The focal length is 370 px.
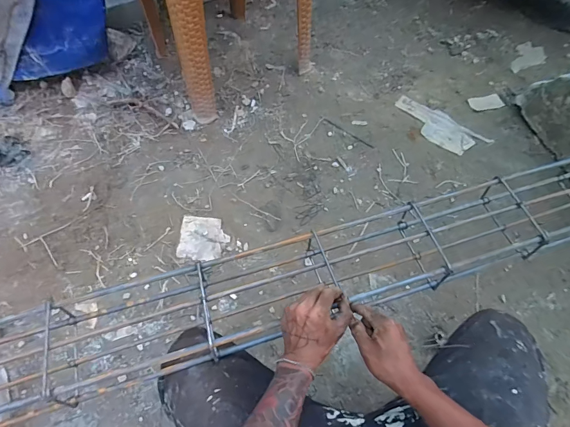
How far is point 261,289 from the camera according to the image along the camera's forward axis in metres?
0.85

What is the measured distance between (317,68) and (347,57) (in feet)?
0.43

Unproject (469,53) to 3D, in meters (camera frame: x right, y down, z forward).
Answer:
(0.662, -0.574, 1.319)

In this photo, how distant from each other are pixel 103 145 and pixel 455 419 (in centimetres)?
106.9

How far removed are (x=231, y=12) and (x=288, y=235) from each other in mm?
965

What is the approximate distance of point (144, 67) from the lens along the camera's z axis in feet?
4.15

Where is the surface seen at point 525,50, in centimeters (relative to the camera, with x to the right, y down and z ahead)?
(85.5, -58.0, 130.7)

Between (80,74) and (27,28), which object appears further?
(80,74)

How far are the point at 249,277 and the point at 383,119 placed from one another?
0.66m

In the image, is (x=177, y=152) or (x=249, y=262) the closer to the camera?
(x=249, y=262)

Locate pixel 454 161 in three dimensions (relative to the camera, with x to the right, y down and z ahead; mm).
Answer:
(483, -147, 1046)

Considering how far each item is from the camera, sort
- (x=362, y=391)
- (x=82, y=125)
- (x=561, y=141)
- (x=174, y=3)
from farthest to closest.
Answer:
(x=82, y=125), (x=561, y=141), (x=174, y=3), (x=362, y=391)

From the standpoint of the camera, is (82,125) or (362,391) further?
(82,125)

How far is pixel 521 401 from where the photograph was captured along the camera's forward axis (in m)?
0.51

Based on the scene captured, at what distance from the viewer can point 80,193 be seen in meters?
0.99

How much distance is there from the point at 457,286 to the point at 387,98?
643 mm

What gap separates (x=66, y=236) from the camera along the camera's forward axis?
3.045 feet

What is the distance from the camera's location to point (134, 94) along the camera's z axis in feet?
3.82

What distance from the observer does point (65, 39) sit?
3.554ft

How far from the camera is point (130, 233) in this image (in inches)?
36.94

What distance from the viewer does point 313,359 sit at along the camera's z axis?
0.49m

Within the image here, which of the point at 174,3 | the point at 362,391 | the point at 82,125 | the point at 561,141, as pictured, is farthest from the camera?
the point at 82,125

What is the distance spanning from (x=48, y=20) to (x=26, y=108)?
27.8 cm
